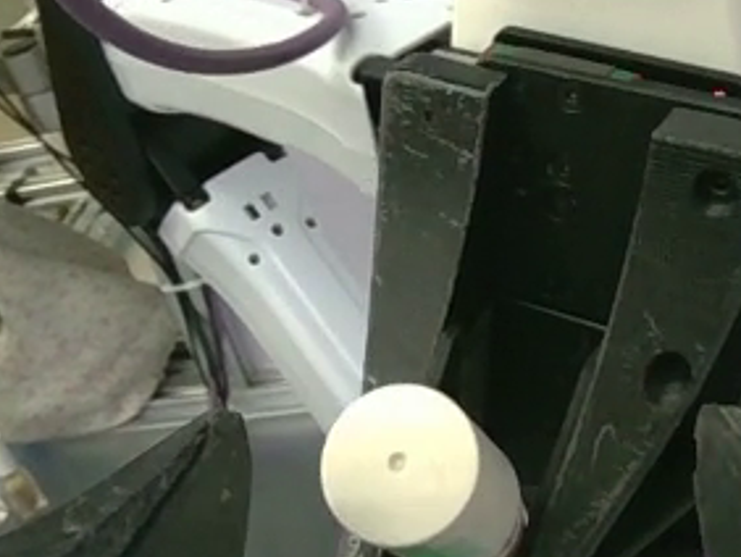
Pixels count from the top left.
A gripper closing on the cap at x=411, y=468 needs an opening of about 2.2 cm.
